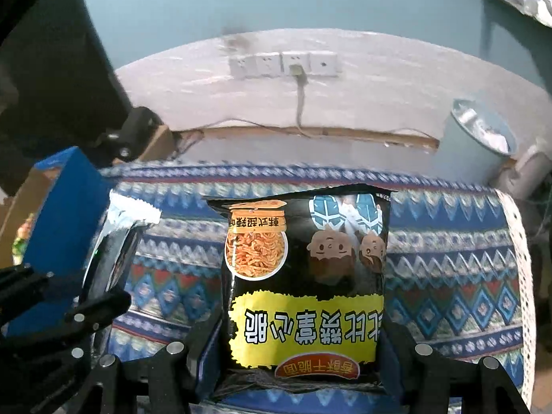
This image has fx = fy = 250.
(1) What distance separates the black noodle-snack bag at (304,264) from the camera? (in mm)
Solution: 91 mm.
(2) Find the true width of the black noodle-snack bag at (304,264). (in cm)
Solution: Around 6.3 cm across.
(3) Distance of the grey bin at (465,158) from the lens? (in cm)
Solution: Approximately 55.4 cm.
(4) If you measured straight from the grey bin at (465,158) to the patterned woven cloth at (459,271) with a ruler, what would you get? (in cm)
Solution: approx 50.1 cm
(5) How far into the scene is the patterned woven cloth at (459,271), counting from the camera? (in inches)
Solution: 9.4 in from the camera.
